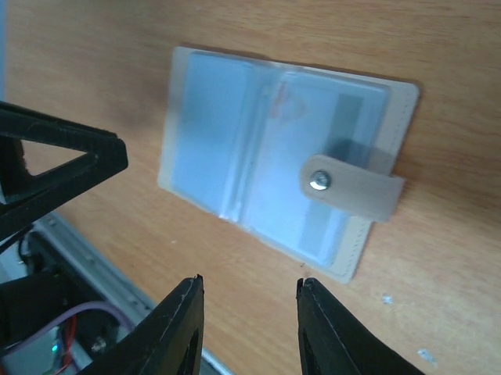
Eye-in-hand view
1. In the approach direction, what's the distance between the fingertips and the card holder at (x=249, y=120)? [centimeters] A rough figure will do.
11 centimeters
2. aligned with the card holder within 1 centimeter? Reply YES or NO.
NO
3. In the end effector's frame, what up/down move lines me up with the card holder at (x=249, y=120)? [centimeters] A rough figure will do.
3 centimeters up
